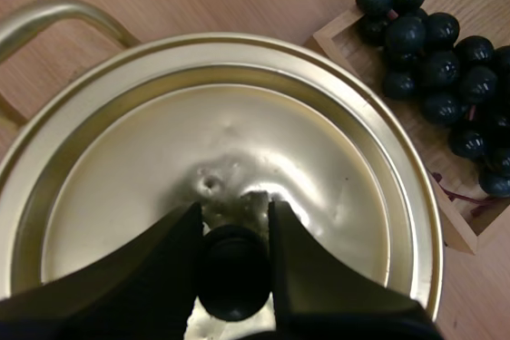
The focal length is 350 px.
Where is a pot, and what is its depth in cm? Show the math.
Pixel: (228, 121)
Endpoints: (9, 150), (421, 163)
Size in the image = √((421 - 9)² + (163 - 150)²) = 412 px
Physical size ≈ 15.3 cm
Distance from the camera = focal length · physical size / size in the image = 350 · 15.3 / 412 = 13.0 cm
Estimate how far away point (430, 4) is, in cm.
23.3
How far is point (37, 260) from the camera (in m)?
0.12
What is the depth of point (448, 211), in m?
0.20
